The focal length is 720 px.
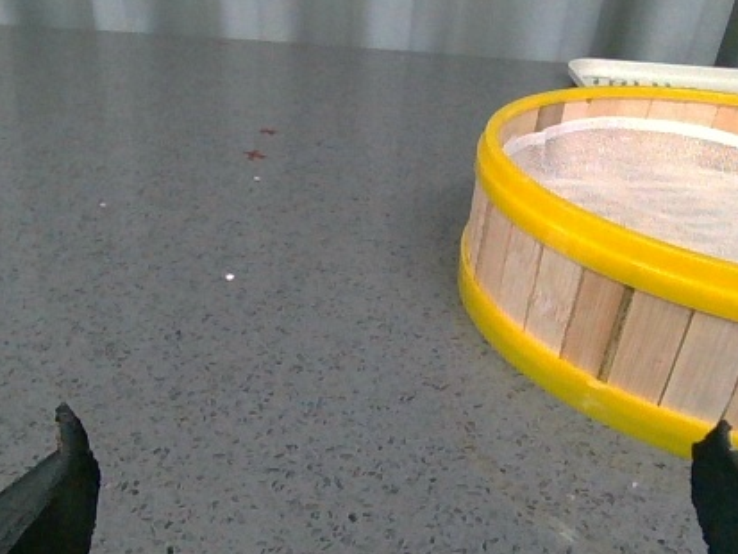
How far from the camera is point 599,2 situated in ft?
2.418

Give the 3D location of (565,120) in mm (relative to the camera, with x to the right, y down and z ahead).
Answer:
(100, -79, 375)

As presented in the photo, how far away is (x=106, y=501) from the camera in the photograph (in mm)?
198

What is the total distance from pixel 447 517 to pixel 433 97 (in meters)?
0.464

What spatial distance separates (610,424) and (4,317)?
23.2 cm

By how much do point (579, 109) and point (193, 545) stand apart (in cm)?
29.1

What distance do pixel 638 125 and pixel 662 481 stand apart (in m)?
0.226

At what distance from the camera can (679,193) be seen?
14.39 inches

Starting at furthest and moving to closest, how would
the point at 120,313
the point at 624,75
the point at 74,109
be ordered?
the point at 624,75
the point at 74,109
the point at 120,313

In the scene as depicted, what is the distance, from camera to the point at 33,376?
0.802 feet

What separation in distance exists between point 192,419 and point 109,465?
3.2 centimetres

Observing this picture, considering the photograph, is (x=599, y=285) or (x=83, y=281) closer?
(x=599, y=285)

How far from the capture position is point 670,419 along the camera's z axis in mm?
232

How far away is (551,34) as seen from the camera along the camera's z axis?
2.434 ft

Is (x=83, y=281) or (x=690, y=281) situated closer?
(x=690, y=281)

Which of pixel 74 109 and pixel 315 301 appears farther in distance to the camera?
pixel 74 109

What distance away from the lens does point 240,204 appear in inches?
15.32

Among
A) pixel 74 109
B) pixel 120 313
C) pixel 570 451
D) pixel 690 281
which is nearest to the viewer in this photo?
pixel 690 281

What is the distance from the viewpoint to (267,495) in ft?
0.676

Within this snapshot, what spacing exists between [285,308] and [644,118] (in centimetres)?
22.6

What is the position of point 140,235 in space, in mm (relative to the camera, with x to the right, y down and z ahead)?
(-113, -21, 348)

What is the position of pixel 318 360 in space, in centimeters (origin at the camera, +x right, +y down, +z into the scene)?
(-1.9, 3.1, 26.7)

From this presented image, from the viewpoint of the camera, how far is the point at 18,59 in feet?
2.103
